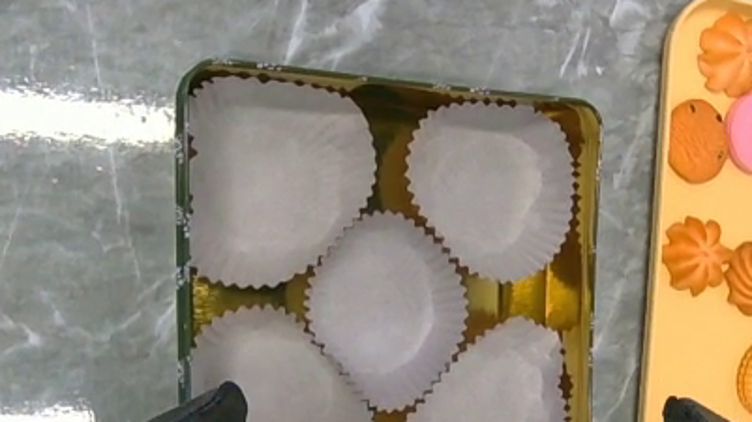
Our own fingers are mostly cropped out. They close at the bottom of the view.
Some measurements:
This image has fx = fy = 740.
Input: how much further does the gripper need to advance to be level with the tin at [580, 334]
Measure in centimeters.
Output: 12.6 cm
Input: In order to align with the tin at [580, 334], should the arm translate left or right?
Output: right
